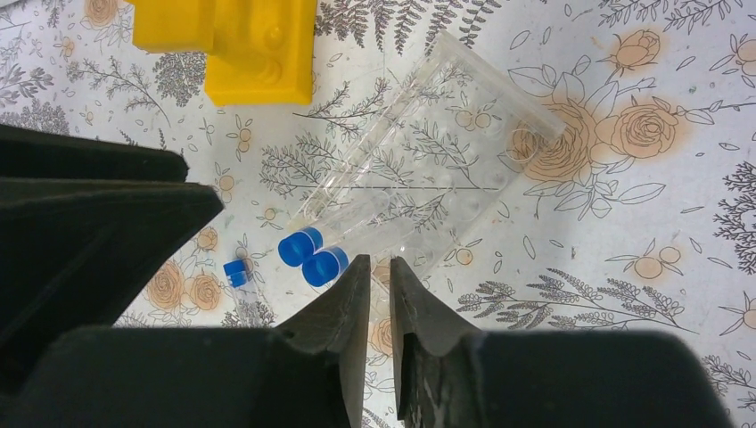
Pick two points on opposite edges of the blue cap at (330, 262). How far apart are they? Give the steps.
Physical size ≈ 1.9 cm
Edge pixels: (305, 277), (346, 254)
Apparent size = sqrt((346 - 305)^2 + (277 - 254)^2) = 47 px
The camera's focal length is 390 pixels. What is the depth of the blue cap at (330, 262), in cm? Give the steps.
Depth = focal length * physical size / apparent size = 390 * 1.9 / 47 = 15.8 cm
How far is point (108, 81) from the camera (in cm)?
31.4
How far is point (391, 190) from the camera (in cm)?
23.1
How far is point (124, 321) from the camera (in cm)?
31.4
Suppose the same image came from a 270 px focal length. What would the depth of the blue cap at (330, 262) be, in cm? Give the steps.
Depth = focal length * physical size / apparent size = 270 * 1.9 / 47 = 10.9 cm
